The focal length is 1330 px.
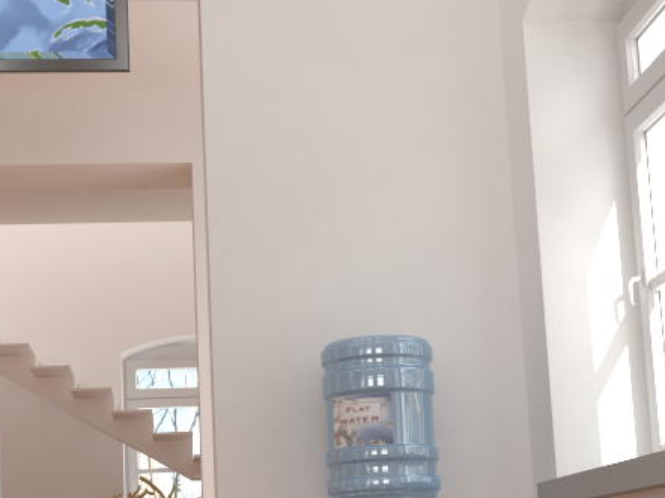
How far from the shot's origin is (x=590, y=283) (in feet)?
15.0

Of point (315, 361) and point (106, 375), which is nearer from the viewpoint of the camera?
point (315, 361)

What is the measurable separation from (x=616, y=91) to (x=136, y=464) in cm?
732

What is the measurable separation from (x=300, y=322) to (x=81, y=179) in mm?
3211

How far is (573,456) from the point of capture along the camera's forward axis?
14.6ft

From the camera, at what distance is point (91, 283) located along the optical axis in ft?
36.6

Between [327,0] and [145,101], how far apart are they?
260cm

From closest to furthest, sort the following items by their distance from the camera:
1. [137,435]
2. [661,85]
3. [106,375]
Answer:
[661,85]
[137,435]
[106,375]

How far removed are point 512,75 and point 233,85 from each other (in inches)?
40.0

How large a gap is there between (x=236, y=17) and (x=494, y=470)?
190 cm

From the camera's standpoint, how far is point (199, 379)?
7.11m

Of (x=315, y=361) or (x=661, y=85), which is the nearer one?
(x=661, y=85)

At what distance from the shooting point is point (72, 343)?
1101cm

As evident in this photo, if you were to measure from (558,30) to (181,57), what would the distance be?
2716 millimetres

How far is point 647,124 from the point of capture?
4.52m

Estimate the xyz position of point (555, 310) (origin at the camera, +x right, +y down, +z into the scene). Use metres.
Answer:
(0.76, 0.21, 4.55)

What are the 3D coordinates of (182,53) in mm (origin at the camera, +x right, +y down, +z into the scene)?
(-769, -998, 6938)

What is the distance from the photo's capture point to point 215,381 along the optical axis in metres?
4.67

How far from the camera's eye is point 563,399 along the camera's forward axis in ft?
14.7

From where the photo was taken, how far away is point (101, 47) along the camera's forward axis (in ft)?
15.8

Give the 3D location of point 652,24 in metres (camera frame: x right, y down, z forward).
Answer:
(1.07, -0.75, 4.57)

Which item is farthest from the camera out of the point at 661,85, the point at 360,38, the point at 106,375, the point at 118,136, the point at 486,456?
the point at 106,375

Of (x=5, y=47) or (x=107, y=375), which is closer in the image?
(x=5, y=47)
